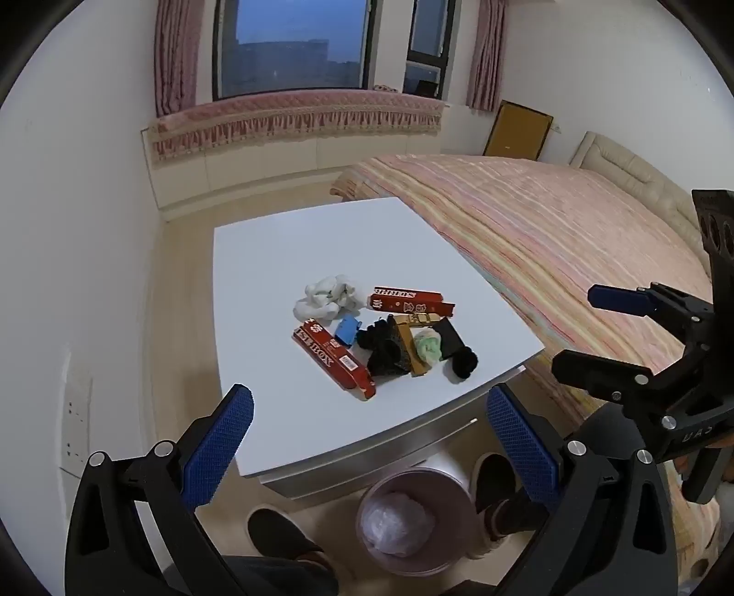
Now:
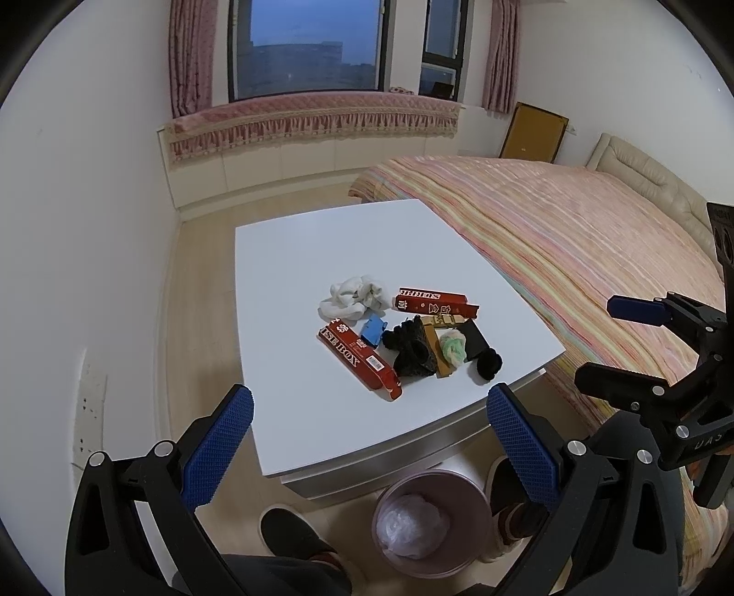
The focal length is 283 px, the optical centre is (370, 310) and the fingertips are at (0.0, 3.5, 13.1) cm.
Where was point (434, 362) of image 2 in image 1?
[407, 361]
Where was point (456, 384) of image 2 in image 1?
[431, 383]
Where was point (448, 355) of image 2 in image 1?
[423, 353]
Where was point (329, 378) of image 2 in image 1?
[303, 378]
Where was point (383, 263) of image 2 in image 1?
[359, 262]
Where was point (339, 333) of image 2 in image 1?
[313, 334]
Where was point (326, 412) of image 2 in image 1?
[301, 412]
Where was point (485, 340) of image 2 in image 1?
[460, 339]
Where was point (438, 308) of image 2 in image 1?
[413, 306]
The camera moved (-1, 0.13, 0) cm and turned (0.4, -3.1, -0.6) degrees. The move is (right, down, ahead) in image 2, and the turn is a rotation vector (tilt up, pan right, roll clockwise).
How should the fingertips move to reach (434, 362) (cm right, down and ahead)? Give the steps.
Match in image 1: (407, 361)
Lens distortion: small
With the camera's turn undone = (407, 361) rotated by (-0.4, 3.1, 0.6) degrees = (422, 364)
Disparity in x = 422 - 434 = -12 px
Pixels from centre = 422 - 370 = 52 px
Depth = (focal length * move right - pixels from centre * move ahead) / disparity = (283 * (-1) - 52 * 0) / (-12) = (-283 - 0) / (-12) = -283 / (-12) = 23.6 cm
Right of the camera: about 5.5 cm
Down from the camera: about 4.5 cm
From the fingertips = (right, down, depth) - fingertips = (5.5, 4.5, 23.6) - (0.0, 3.5, 13.1) = (5.5, 1.0, 10.5) cm
Between the fingers? no
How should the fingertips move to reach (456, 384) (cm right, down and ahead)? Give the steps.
Match in image 1: (431, 383)
Lens distortion: small
With the camera's turn undone = (431, 383) rotated by (-0.4, 3.1, 0.6) degrees = (447, 387)
Disparity in x = 447 - 456 = -9 px, too small to triangulate
Estimated depth: about 24.8 cm
Right of the camera: about 8.0 cm
Down from the camera: about 6.9 cm
From the fingertips = (right, down, depth) - fingertips = (8.0, 6.9, 24.8) - (0.0, 3.5, 13.1) = (8.0, 3.4, 11.7) cm
Between the fingers? no
